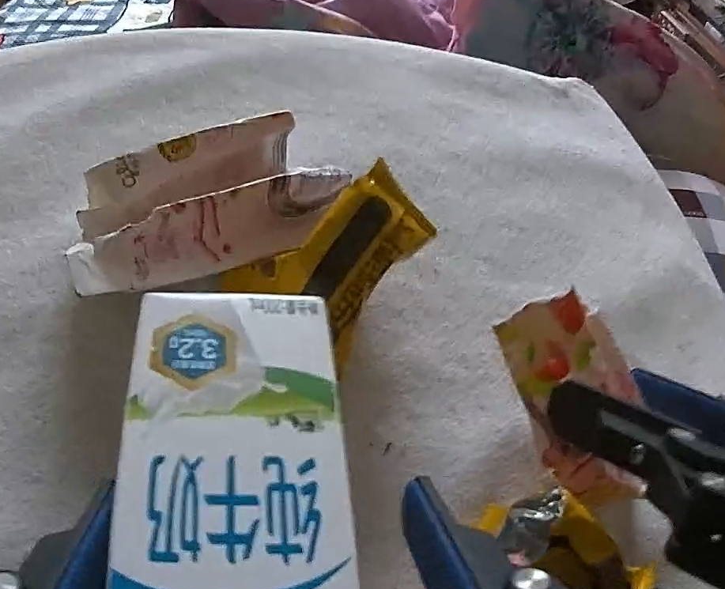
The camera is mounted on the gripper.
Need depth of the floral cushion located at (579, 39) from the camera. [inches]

23.9 inches

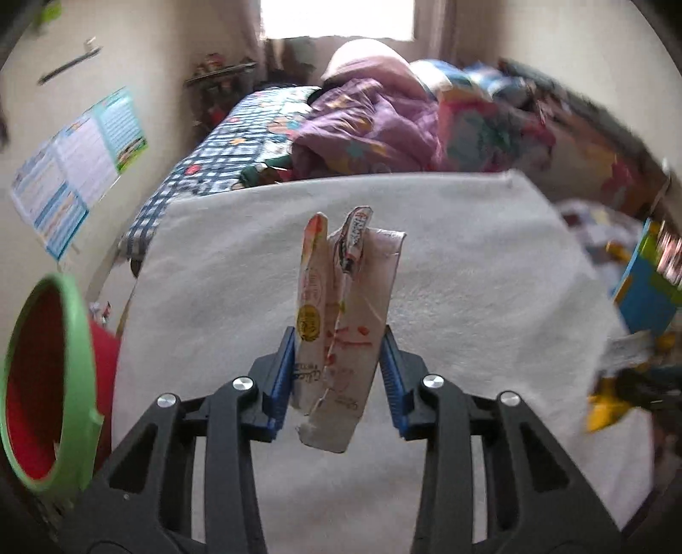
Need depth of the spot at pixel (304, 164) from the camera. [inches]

32.2 inches

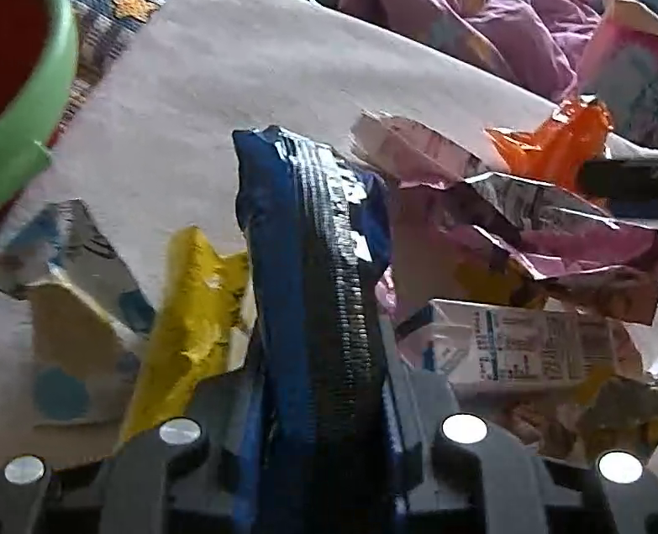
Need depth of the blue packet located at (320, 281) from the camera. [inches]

4.2 inches

